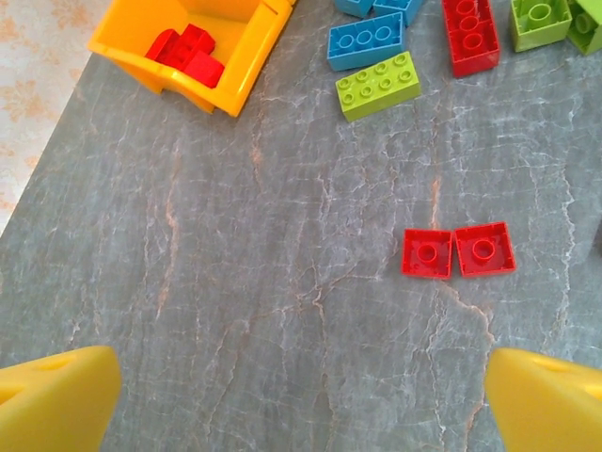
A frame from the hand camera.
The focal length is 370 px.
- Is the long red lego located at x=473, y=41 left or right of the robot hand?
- Should be right.
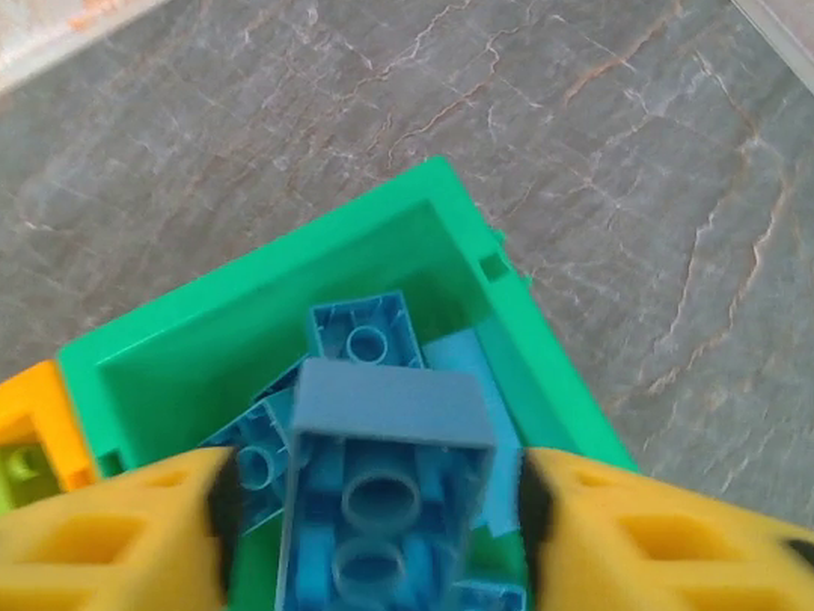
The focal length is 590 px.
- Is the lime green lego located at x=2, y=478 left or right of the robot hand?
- Should be left.
